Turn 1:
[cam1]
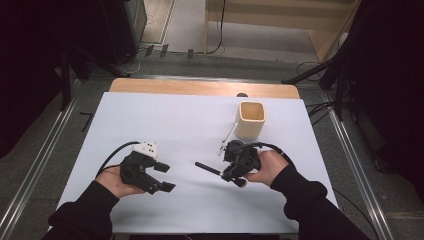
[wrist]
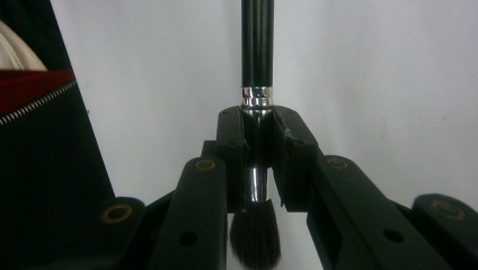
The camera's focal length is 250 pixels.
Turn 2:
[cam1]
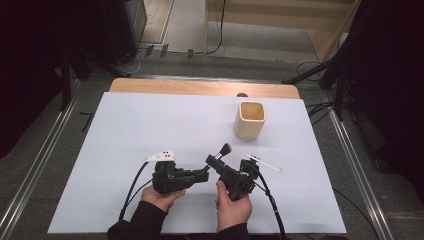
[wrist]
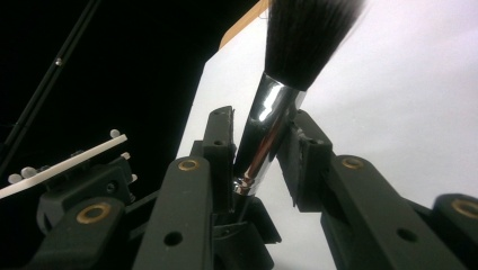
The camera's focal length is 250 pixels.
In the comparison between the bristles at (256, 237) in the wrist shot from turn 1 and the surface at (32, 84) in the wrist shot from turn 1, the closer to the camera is the bristles at (256, 237) in the wrist shot from turn 1.
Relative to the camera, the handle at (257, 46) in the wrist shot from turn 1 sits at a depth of 8.4 cm.
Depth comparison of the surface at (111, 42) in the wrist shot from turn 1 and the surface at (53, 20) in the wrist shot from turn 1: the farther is the surface at (53, 20) in the wrist shot from turn 1.
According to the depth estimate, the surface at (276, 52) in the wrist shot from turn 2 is 7.8 cm from the camera.
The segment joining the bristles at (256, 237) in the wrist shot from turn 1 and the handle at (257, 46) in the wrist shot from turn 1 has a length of 6.9 cm.
